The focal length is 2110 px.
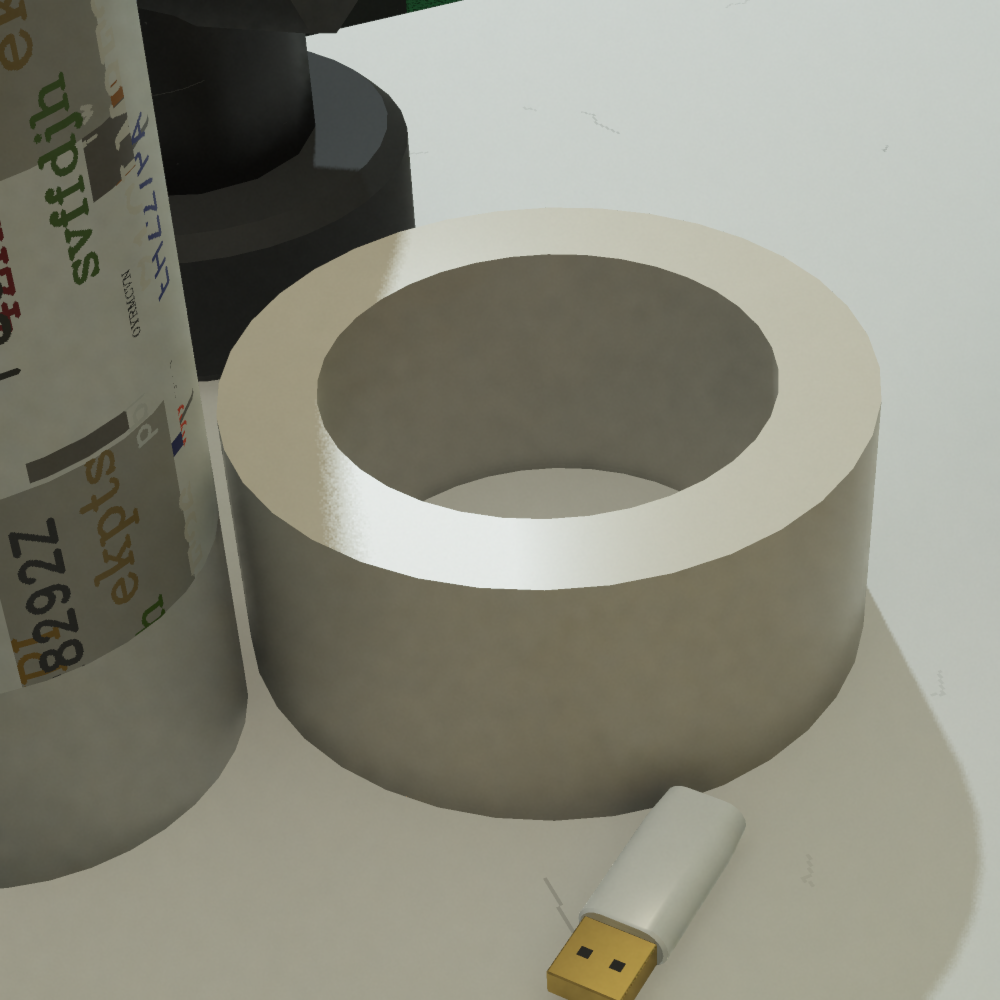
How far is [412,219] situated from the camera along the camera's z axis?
0.46m

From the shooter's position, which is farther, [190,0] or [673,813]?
[190,0]

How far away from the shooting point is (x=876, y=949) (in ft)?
1.02

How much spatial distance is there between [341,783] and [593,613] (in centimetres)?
6.0

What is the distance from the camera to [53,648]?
30.4cm

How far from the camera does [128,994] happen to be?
31.1 centimetres

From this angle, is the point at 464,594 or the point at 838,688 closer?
the point at 464,594

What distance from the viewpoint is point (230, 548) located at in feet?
1.29

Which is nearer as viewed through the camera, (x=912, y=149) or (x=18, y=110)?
(x=18, y=110)

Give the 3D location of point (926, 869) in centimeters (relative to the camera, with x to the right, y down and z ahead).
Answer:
(6.5, 5.7, 32.3)

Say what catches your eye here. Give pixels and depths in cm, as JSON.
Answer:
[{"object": "plug", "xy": [647, 897], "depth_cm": 31.1}]

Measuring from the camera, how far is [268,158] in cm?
43.1

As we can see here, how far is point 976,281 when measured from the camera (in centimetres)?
45.3

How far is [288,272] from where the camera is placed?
423 mm

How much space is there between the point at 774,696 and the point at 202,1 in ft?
0.56

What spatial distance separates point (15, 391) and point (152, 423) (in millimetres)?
27

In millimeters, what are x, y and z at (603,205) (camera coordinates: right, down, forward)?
(24, -68, 485)
